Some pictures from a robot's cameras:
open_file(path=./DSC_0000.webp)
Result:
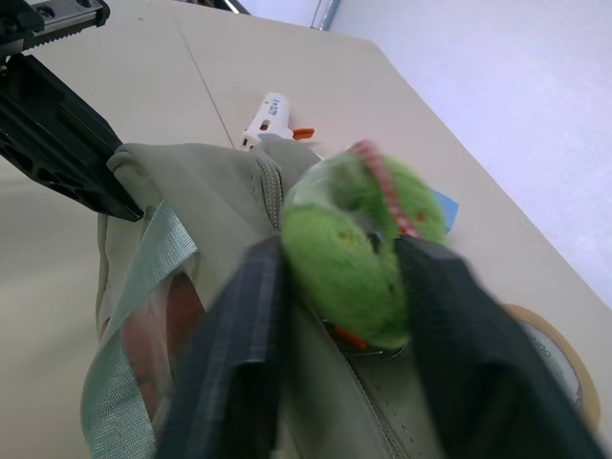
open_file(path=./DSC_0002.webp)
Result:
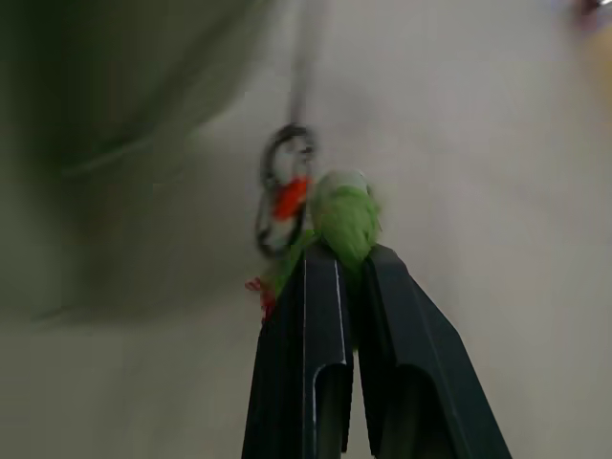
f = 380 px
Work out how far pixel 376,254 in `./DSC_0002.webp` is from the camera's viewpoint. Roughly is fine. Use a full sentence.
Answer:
The estimated depth of pixel 376,254 in `./DSC_0002.webp` from the camera is 3in.
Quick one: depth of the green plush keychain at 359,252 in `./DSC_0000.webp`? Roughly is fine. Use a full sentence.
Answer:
The green plush keychain at 359,252 in `./DSC_0000.webp` is at a depth of 3in.
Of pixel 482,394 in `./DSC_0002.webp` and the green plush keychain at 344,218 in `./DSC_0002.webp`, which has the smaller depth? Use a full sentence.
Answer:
Checking pixel 482,394 in `./DSC_0002.webp` against the green plush keychain at 344,218 in `./DSC_0002.webp`, the one with less depth is pixel 482,394 in `./DSC_0002.webp`.
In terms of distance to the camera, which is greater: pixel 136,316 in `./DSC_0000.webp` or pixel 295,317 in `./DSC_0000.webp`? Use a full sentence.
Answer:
Seen from the camera, of pixel 136,316 in `./DSC_0000.webp` and pixel 295,317 in `./DSC_0000.webp` the further one is pixel 136,316 in `./DSC_0000.webp`.
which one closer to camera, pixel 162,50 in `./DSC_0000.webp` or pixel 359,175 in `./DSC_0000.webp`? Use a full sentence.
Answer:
In the comparison between pixel 162,50 in `./DSC_0000.webp` and pixel 359,175 in `./DSC_0000.webp`, the closer to the camera is pixel 359,175 in `./DSC_0000.webp`.
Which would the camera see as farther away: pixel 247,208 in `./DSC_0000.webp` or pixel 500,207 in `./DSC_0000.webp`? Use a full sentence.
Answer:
Of pixel 247,208 in `./DSC_0000.webp` and pixel 500,207 in `./DSC_0000.webp`, the one with the larger depth is pixel 500,207 in `./DSC_0000.webp`.
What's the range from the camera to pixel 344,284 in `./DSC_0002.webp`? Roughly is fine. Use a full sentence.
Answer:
The camera sees pixel 344,284 in `./DSC_0002.webp` at a depth of 3in.
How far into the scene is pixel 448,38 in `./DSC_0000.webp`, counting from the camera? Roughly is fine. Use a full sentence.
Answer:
The range from the camera to pixel 448,38 in `./DSC_0000.webp` is 30in.
